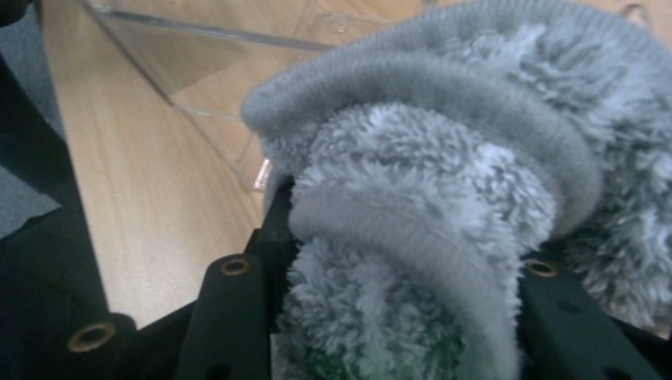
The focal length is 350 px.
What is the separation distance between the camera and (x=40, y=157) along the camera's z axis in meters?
0.364

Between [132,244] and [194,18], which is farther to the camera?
[194,18]

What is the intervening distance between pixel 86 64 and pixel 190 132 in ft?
0.349

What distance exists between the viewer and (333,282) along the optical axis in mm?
71

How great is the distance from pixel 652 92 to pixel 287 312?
0.086 meters

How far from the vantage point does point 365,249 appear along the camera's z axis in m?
0.067

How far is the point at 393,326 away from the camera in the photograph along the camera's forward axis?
6.6 centimetres

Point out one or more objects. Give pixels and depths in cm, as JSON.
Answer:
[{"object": "rolled grey fluffy cloth", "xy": [444, 181], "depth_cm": 6.6}]

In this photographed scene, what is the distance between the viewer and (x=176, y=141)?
214mm

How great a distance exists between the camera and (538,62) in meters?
0.067

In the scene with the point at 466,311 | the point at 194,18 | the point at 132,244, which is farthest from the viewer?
the point at 194,18

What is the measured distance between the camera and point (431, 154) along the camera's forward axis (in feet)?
0.220

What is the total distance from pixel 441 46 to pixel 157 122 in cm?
20.3

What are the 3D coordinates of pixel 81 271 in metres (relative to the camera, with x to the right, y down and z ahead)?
(-0.199, 0.064, 0.268)

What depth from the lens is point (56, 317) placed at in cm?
24.8

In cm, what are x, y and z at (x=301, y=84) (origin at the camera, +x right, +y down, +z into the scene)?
(-0.7, -2.3, 7.5)

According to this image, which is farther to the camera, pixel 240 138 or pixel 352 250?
pixel 240 138

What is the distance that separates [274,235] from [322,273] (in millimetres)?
15
